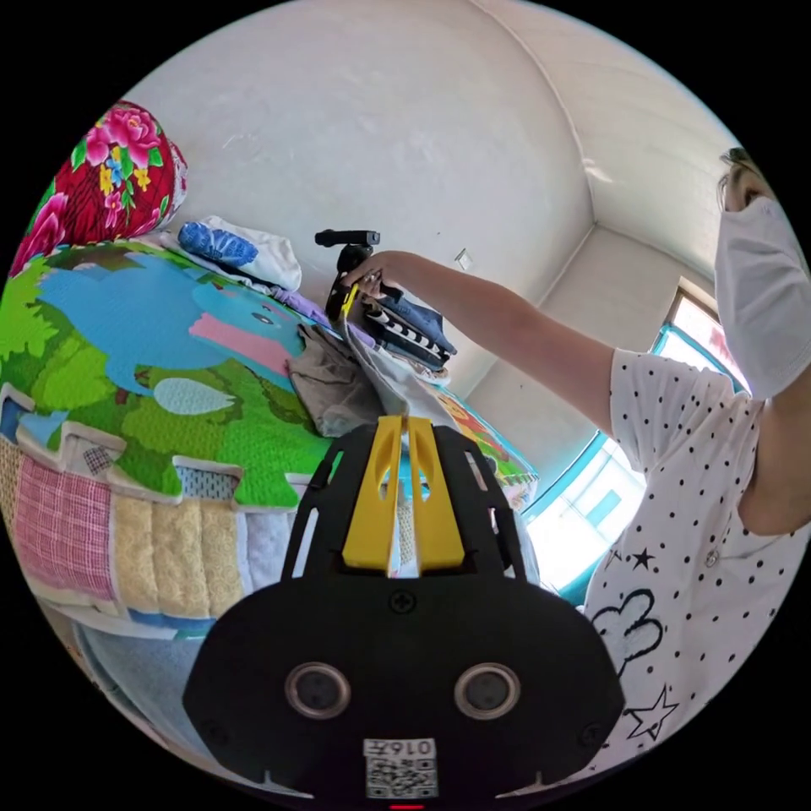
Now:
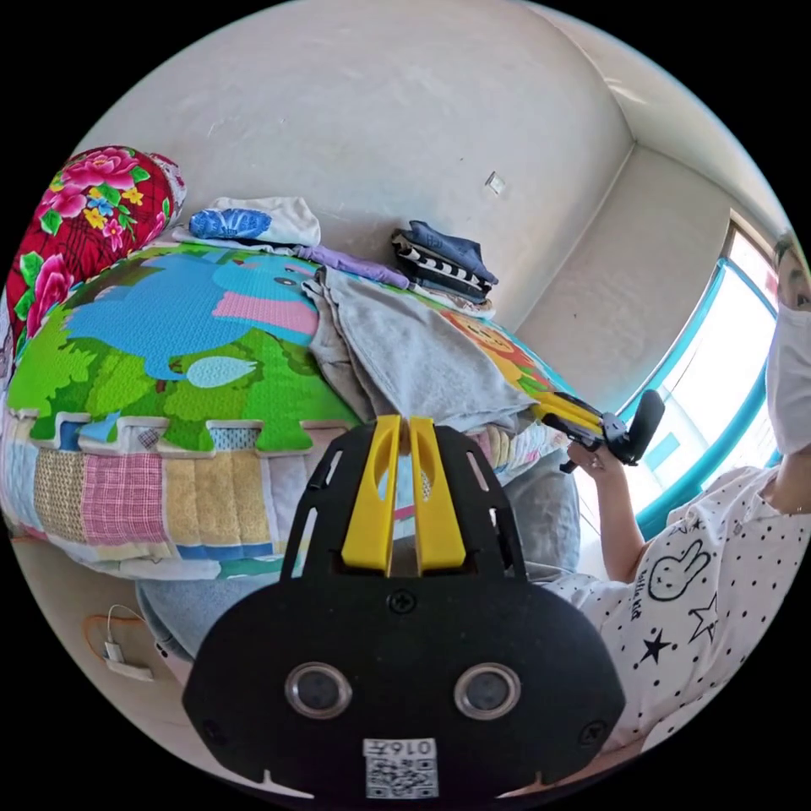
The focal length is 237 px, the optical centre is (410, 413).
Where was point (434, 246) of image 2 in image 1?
[403, 312]
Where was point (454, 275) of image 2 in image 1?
[417, 342]
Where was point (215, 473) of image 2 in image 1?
[180, 526]
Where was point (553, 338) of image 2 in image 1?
[500, 407]
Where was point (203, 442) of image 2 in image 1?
[167, 482]
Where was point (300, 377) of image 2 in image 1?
[282, 423]
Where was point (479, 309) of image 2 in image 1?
[436, 376]
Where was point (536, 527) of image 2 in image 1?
hidden
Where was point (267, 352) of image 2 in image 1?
[246, 388]
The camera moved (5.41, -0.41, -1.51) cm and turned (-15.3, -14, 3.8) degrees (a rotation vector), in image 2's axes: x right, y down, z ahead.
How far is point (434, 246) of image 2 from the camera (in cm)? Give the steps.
Same point in image 1: (403, 312)
Lens distortion: too large to triangulate
Estimated depth ≈ 83.9 cm
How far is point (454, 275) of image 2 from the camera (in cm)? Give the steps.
Same point in image 1: (417, 342)
Lens distortion: too large to triangulate
Estimated depth ≈ 92.9 cm
